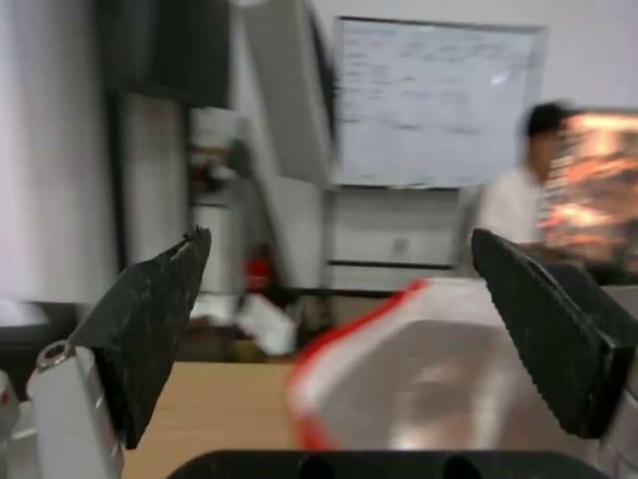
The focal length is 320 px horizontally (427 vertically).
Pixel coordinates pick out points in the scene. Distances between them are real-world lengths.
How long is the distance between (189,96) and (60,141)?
1.447ft

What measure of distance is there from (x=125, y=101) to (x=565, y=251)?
1.326m

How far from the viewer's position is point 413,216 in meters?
3.082

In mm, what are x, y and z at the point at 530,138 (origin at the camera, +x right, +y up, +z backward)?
(1131, 394, -1747)

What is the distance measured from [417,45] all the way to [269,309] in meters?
1.954

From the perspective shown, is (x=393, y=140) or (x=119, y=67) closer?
(x=119, y=67)

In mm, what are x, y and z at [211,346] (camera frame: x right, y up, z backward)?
(-326, -247, -966)

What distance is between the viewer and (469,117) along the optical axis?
2783mm

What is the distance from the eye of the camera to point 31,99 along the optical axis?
61.1cm

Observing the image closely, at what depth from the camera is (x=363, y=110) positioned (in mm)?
2704

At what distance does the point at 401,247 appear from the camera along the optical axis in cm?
313.8

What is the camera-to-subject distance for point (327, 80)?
1.626 meters

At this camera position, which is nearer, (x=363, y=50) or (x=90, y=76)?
(x=90, y=76)

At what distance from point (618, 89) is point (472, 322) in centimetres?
362.7

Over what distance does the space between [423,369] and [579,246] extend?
1.064 meters

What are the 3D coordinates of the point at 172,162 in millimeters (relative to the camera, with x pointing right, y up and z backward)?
(-575, 214, -1256)

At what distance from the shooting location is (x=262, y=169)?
2.985 metres

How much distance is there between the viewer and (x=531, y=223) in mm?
1747

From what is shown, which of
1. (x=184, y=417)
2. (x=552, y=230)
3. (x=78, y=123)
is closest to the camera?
(x=184, y=417)

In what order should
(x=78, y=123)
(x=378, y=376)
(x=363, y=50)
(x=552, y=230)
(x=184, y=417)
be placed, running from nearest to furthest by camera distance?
(x=378, y=376), (x=184, y=417), (x=78, y=123), (x=552, y=230), (x=363, y=50)

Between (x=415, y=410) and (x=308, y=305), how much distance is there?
2751 millimetres

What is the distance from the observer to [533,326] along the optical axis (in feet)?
0.307

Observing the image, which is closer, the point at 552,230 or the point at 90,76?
the point at 90,76
